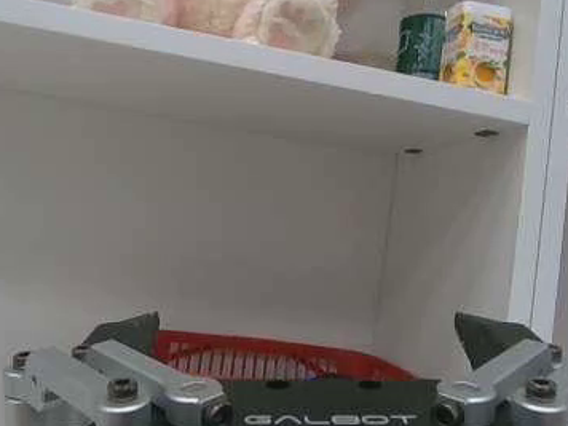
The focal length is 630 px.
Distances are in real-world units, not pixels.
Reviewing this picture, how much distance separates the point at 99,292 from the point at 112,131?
6.12 inches

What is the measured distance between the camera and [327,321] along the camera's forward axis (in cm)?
64.8

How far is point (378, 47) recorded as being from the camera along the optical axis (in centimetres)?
66.5

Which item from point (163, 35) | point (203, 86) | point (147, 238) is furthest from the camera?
point (147, 238)

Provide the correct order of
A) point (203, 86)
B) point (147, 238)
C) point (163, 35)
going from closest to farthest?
point (163, 35)
point (203, 86)
point (147, 238)

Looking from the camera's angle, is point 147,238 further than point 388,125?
Yes

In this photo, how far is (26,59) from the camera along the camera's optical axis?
0.45 meters

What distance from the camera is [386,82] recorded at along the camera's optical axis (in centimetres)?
41.7

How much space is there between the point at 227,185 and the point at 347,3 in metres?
0.21

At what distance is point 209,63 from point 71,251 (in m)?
0.29

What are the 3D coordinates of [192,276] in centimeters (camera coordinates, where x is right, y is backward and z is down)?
(-9.0, -61.7, 6.2)

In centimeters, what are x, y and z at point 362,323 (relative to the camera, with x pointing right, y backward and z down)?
(8.2, -65.6, 11.4)

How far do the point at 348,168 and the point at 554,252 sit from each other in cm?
25.4

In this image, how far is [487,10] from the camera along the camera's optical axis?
0.47 metres

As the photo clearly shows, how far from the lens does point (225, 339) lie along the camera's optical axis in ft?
2.01

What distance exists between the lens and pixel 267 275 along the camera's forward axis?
63.3cm

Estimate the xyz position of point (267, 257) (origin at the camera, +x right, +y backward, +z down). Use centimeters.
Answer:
(-1.7, -63.4, 4.4)

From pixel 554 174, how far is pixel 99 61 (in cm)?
33.1

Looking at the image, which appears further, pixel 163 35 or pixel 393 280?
pixel 393 280

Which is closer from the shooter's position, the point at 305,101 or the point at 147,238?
the point at 305,101

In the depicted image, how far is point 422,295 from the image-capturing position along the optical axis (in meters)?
0.57

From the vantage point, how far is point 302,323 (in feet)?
2.10

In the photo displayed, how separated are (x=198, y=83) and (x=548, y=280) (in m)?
0.29
